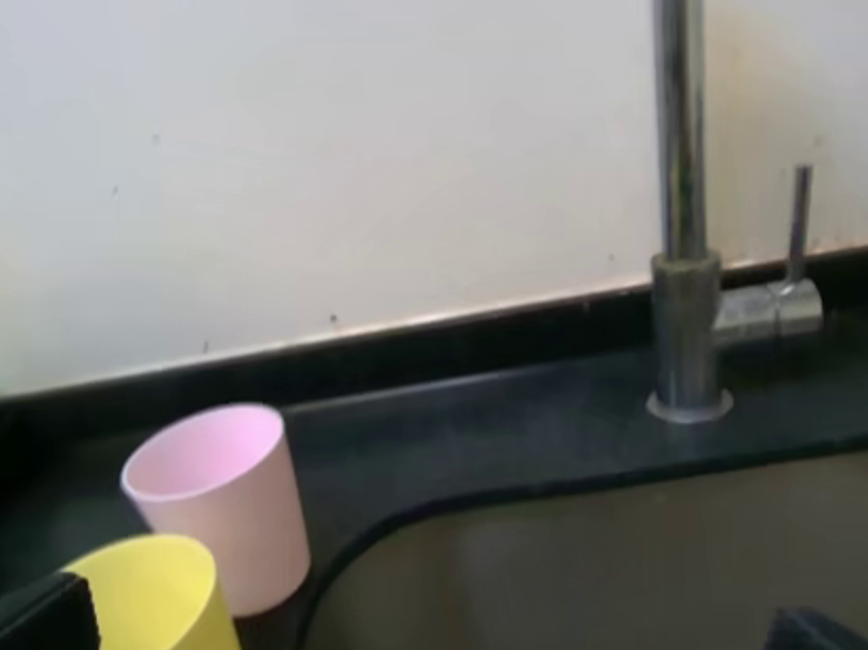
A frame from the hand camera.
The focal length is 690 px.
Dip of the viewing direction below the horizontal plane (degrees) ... 22
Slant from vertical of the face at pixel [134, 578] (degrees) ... 22
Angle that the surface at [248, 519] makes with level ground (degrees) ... 86
